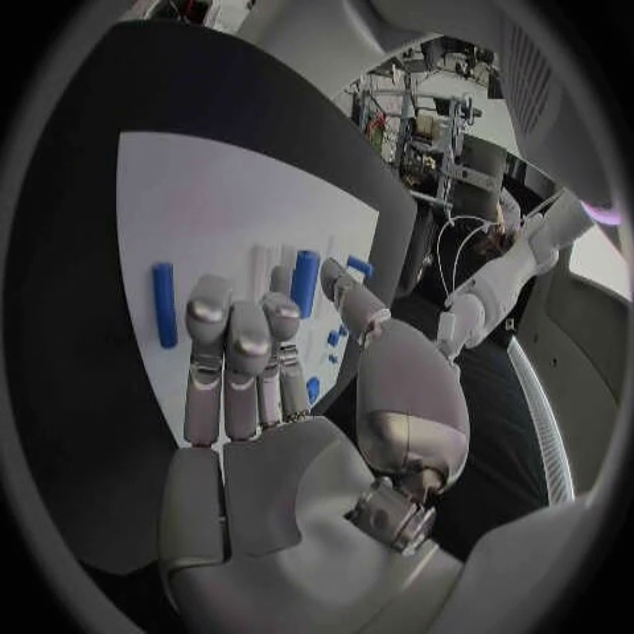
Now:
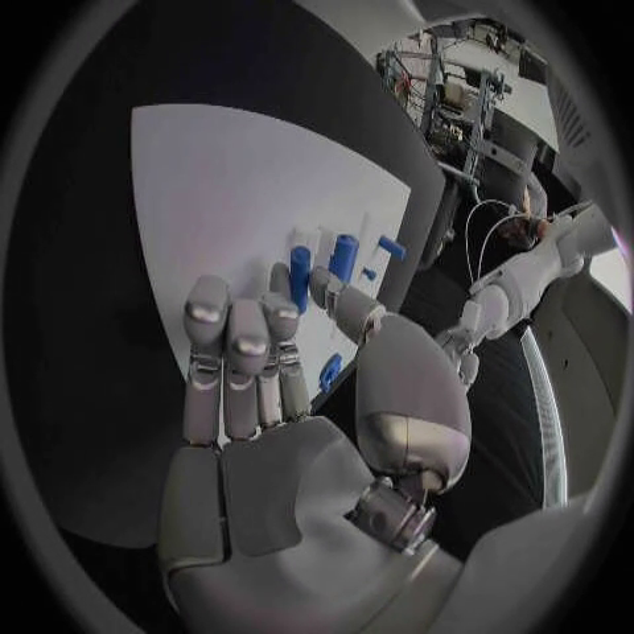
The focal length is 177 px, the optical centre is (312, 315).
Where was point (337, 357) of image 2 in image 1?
[315, 380]
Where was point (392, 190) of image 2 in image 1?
[360, 215]
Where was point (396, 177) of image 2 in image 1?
[364, 202]
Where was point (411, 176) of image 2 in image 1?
[378, 200]
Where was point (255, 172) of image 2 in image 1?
[225, 194]
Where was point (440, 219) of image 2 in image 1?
[417, 246]
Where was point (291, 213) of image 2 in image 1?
[257, 232]
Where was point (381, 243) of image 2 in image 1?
[349, 263]
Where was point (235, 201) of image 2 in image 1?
[208, 219]
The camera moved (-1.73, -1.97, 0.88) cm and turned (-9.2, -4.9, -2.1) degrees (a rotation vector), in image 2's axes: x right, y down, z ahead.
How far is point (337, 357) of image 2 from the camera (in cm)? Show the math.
In image 1: (315, 380)
Lens distortion: too large to triangulate
Depth by eye ≈ 35.8 cm
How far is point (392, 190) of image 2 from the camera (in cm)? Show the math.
In image 1: (360, 215)
Lens distortion: too large to triangulate
Depth by eye ≈ 22.9 cm
